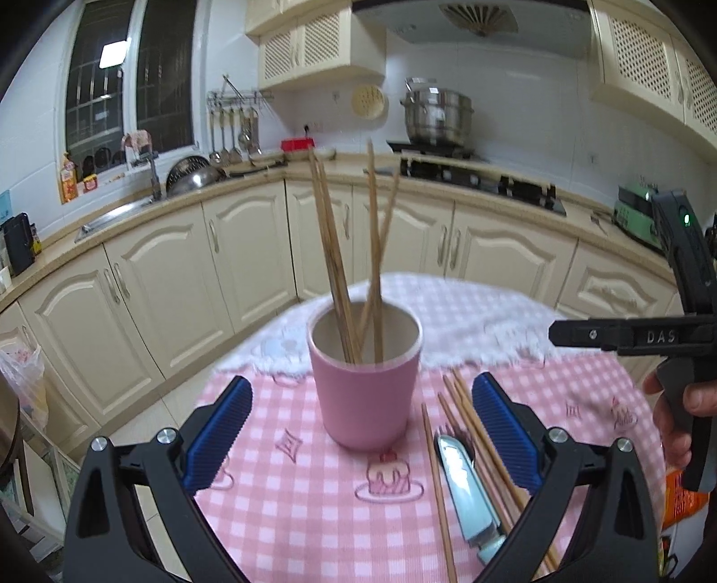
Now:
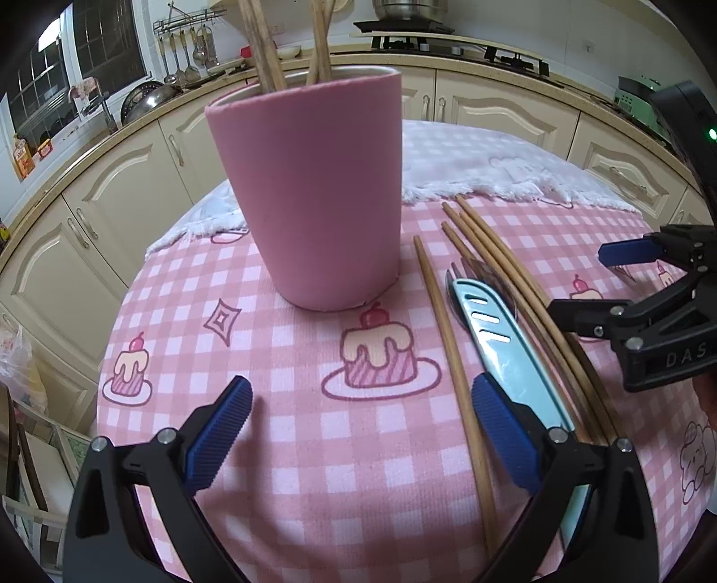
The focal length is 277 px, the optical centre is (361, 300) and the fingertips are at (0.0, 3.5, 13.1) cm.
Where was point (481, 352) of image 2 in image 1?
[448, 480]
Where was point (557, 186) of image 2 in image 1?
[532, 350]
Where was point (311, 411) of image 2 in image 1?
[347, 505]
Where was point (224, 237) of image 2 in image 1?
[284, 380]
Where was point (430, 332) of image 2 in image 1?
[420, 467]
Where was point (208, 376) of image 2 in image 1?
[280, 479]
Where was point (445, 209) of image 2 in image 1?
[443, 378]
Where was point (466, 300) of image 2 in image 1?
[444, 449]
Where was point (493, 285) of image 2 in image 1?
[463, 440]
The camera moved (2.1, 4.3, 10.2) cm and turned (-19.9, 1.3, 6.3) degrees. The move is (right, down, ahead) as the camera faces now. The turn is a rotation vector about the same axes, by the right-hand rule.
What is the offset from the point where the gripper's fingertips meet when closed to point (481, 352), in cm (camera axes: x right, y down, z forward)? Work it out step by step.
Match in image 1: (448, 480)
Lens distortion: too large to triangulate
Estimated depth ≈ 11.8 cm
Right of the camera ≈ 5.6 cm
Down from the camera ≈ 2.4 cm
Offset = (right, down, depth) − fingertips = (5.6, 2.4, 11.8) − (0.0, 3.5, 13.1) = (5.6, -1.1, -1.3) cm
Is that point where the fingertips would close? no
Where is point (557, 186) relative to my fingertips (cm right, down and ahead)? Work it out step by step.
Match in image 1: (532, 350)
Lens distortion: too large to triangulate
Estimated depth ≈ 20.1 cm
Right of the camera ≈ 19.0 cm
Down from the camera ≈ -11.0 cm
Offset = (right, down, depth) − fingertips = (19.0, -11.0, 20.1) − (0.0, 3.5, 13.1) = (19.0, -14.5, 7.0) cm
Is that point where the fingertips would close? no
